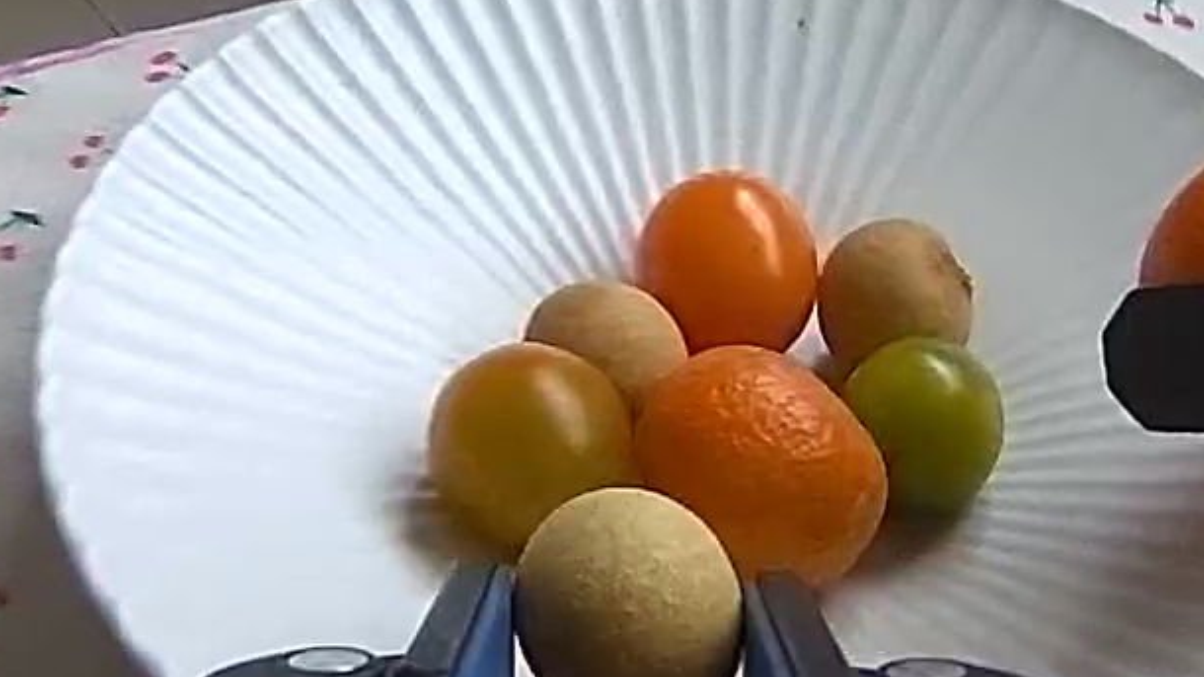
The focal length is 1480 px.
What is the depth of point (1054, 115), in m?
0.270
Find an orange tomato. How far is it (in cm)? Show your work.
Pixel: (725, 259)
Edge pixels: (634, 258), (818, 263)
Size in the image = √((818 − 634)² + (263 − 258)²) = 184 px
Actual size ≈ 3.0 cm
Depth = focal length × actual size / size in the image = 1480 × 3.0 / 184 = 24.1 cm
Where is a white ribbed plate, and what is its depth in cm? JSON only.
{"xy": [514, 81], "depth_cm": 27.4}
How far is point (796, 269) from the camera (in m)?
0.239
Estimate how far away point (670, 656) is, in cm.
14.3
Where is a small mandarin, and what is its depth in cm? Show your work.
Pixel: (760, 460)
Edge pixels: (670, 375), (863, 553)
Size in the image = √((863 − 670)² + (553 − 375)²) = 263 px
Actual size ≈ 3.6 cm
Depth = focal length × actual size / size in the image = 1480 × 3.6 / 263 = 20.3 cm
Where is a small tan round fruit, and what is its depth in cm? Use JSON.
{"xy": [626, 638], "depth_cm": 14.3}
